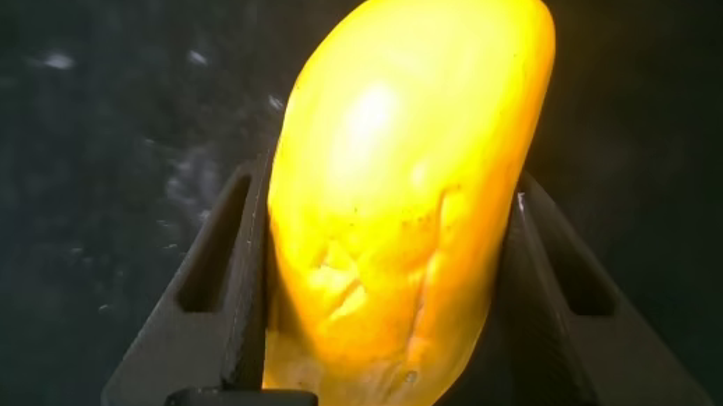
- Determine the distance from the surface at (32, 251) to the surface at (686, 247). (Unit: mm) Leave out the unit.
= 288
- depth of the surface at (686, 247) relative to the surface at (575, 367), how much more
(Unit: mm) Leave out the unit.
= 100
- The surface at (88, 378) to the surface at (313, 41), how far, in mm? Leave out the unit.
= 200
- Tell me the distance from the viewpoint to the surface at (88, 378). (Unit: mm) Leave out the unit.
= 225
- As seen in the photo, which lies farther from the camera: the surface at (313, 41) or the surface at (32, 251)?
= surface at (32, 251)
